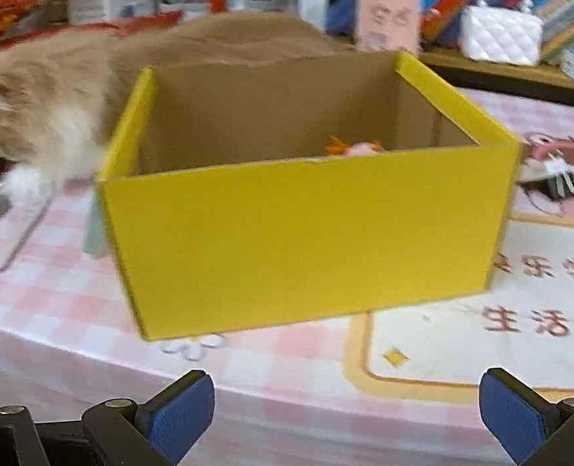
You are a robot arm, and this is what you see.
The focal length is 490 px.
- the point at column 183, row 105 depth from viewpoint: 0.43 m.
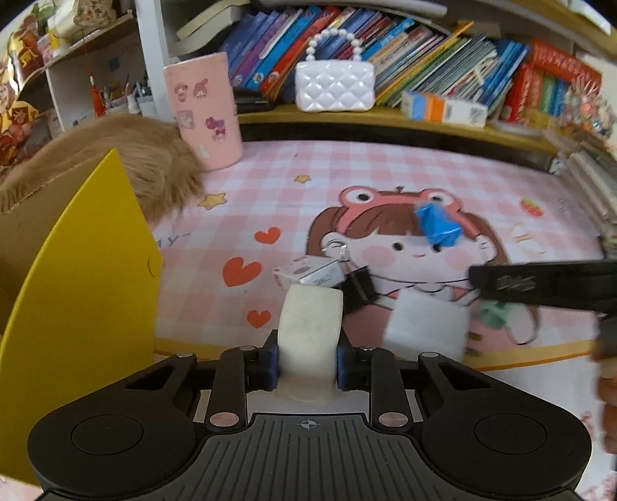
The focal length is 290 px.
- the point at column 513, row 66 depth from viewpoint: 0.33 m.
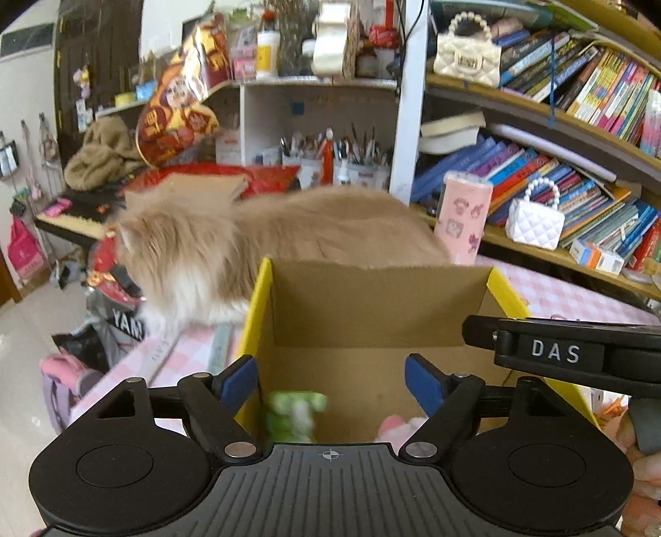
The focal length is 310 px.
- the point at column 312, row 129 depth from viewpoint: 0.84 m.
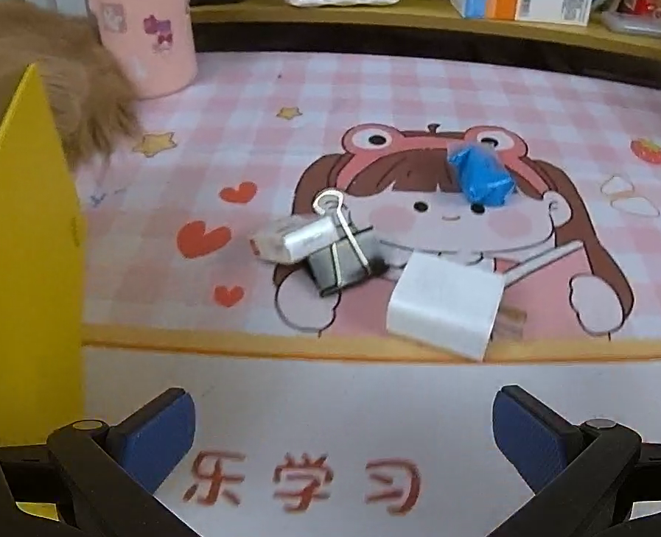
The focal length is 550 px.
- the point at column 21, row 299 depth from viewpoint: 0.19 m.
